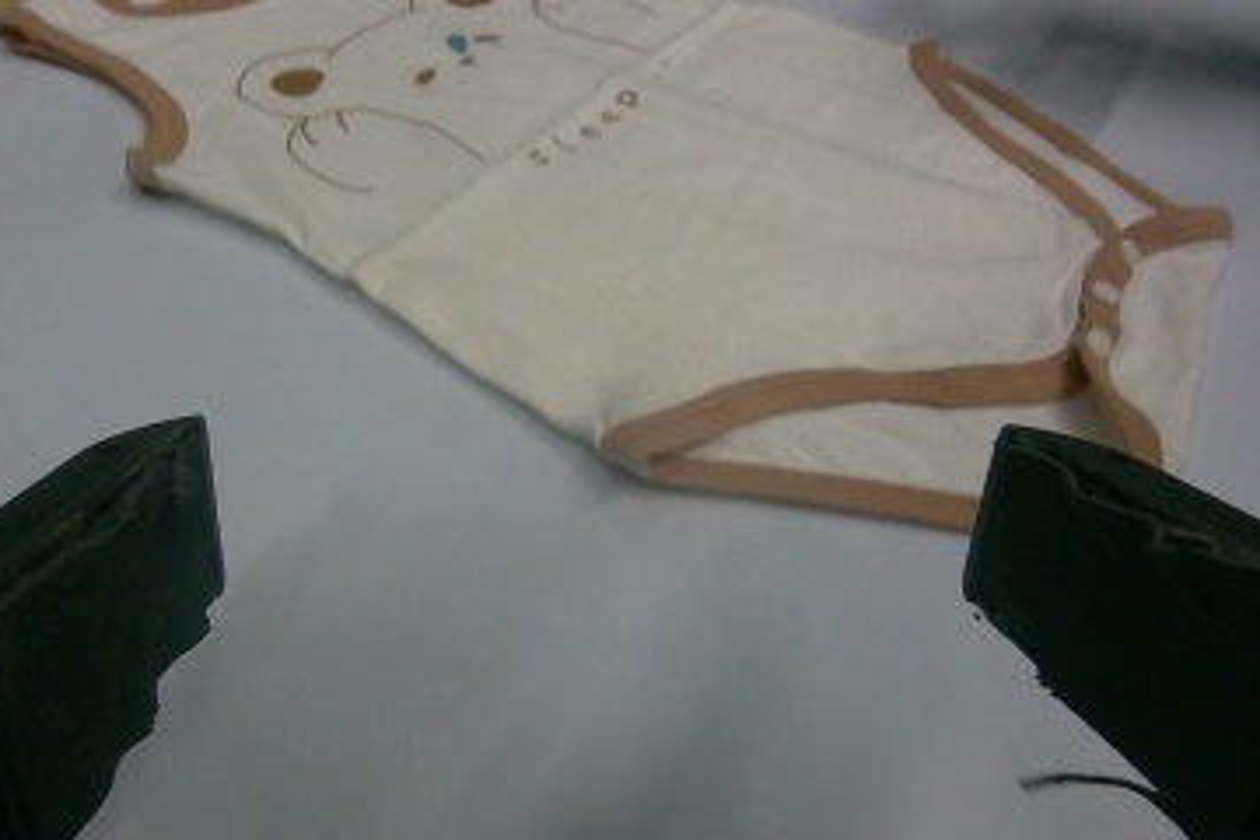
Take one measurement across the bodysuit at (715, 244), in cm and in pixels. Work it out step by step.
Actual size ≈ 35.3 cm
Opposite edges: (146, 125), (1201, 346)
Apparent size = √((1201 − 146)² + (346 − 125)²) = 1078 px
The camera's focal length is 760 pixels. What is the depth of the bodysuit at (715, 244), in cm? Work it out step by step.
Distance = focal length × actual size ÷ apparent size = 760 × 35.3 ÷ 1078 = 24.9 cm
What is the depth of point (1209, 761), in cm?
6.3
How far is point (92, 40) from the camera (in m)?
0.317
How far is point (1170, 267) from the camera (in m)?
0.244
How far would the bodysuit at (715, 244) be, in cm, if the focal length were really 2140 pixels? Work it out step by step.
Distance = focal length × actual size ÷ apparent size = 2140 × 35.3 ÷ 1078 = 70.1 cm
